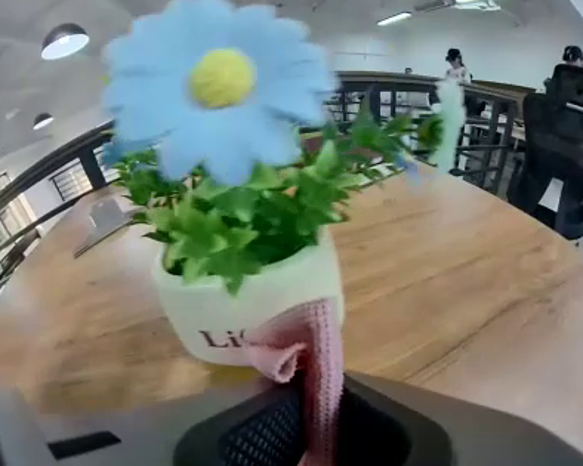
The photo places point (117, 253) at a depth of 30.1cm.
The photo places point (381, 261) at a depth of 21.1cm.
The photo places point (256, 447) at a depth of 5.3cm.
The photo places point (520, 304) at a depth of 13.1cm.
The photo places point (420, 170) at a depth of 41.0cm.
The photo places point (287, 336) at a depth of 9.2cm.
